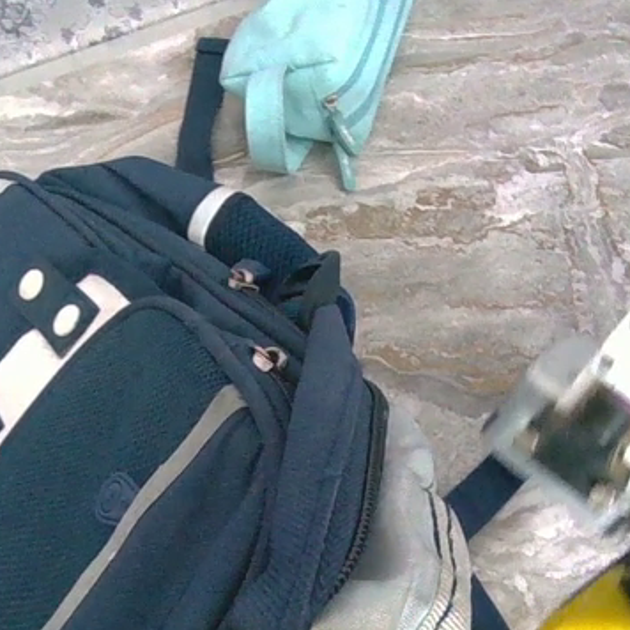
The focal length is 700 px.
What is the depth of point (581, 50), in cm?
48.2
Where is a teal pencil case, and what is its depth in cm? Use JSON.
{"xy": [310, 59], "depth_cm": 39.8}
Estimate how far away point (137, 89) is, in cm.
48.5
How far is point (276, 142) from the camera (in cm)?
39.9
